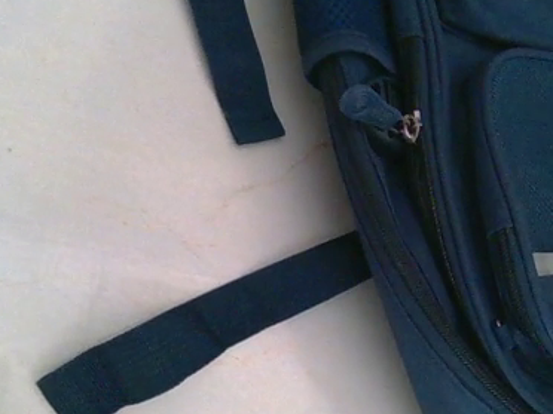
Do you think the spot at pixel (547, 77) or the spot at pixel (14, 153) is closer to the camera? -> the spot at pixel (14, 153)
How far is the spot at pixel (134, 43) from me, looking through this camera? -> approx. 25.4 centimetres
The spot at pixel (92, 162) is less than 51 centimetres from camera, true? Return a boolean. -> true
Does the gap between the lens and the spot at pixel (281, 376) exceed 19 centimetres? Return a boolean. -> true
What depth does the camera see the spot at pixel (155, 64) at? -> approx. 25.6 centimetres
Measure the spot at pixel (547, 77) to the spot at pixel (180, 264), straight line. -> approx. 19.0 centimetres
